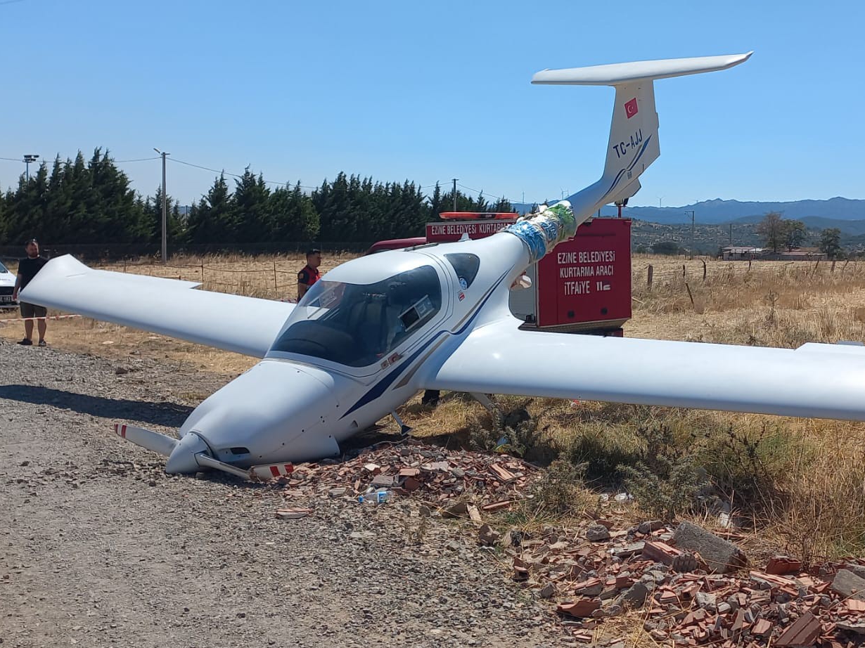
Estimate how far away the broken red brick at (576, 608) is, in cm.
510.5
